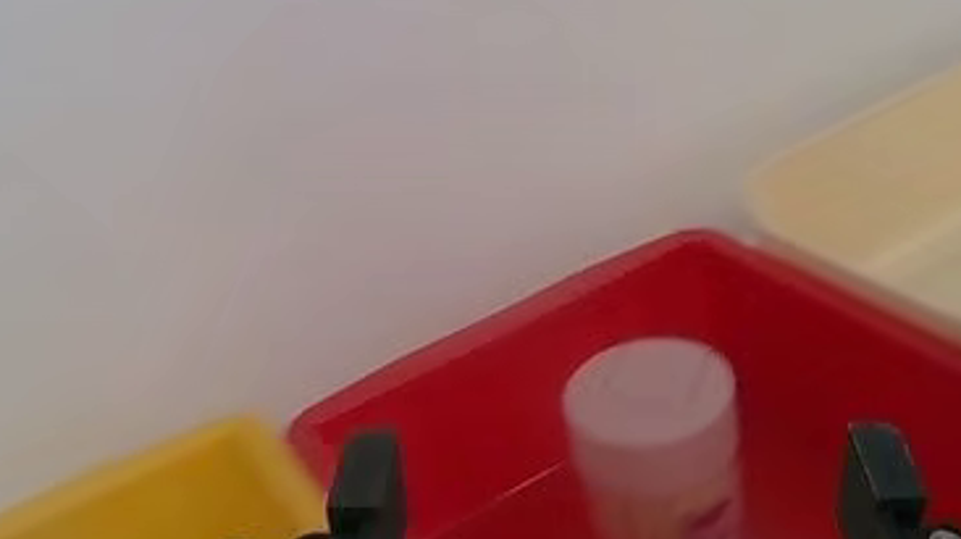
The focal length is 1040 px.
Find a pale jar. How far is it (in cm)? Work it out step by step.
Pixel: (660, 477)
Endpoints: (580, 486), (740, 477)
Size in pixels = √((740 - 580)² + (486 - 477)²) = 160 px
Real size ≈ 4.8 cm
Distance from the camera = focal length × real size / size in pixels = 1040 × 4.8 / 160 = 31.2 cm
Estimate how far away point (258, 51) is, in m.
0.356
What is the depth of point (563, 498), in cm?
38.8
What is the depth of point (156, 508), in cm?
32.5
